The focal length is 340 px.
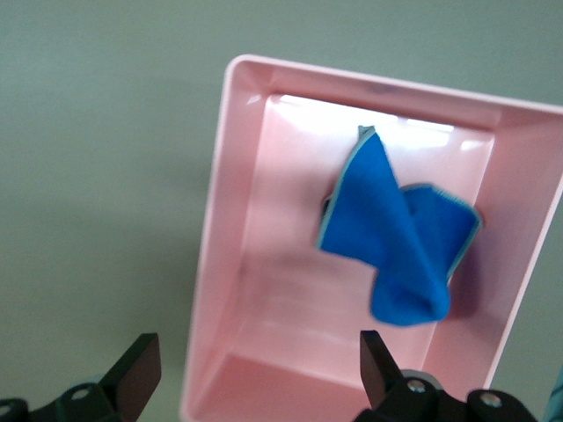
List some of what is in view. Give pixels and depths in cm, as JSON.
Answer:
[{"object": "cloth", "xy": [397, 242], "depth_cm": 28.8}]

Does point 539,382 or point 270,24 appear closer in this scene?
point 270,24

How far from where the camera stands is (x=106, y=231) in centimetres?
39.5

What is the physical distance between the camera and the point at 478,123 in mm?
297

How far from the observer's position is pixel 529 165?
0.260m

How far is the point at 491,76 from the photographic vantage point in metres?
0.306

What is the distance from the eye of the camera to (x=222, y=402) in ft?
1.094

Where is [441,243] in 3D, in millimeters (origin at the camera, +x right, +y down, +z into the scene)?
(153, 30, 329)

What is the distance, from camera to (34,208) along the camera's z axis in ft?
1.322

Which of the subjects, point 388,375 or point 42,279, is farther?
point 42,279

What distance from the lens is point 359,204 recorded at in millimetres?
308

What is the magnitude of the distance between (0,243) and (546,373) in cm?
64.4

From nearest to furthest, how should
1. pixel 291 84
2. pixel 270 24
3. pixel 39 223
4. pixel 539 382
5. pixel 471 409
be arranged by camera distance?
pixel 471 409, pixel 291 84, pixel 270 24, pixel 539 382, pixel 39 223

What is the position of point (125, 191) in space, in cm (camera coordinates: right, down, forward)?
(-17.8, -2.4, 38.1)

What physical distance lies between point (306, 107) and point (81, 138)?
252 mm

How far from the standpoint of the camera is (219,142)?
25.4 centimetres

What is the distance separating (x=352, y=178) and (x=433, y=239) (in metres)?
0.096

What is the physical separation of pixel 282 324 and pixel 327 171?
0.586 feet
